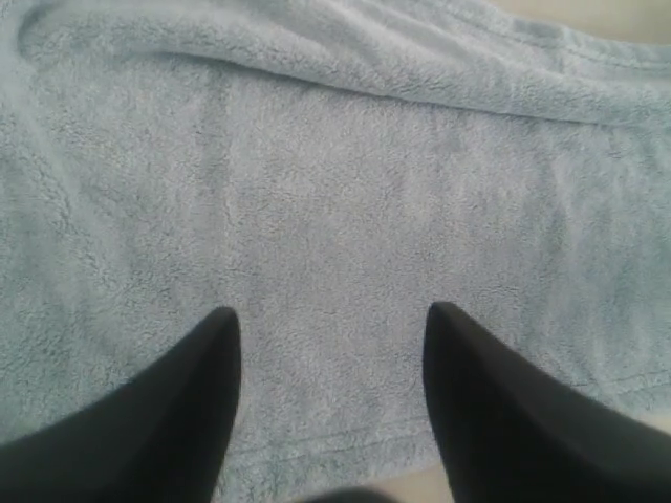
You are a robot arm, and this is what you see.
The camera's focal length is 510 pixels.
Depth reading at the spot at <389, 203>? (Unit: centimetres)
26.8 cm.
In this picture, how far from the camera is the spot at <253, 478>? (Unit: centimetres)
21.6 cm.
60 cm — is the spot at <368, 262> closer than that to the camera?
Yep.
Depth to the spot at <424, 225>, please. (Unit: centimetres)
27.1 cm.
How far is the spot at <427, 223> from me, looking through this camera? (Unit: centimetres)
27.2 cm.
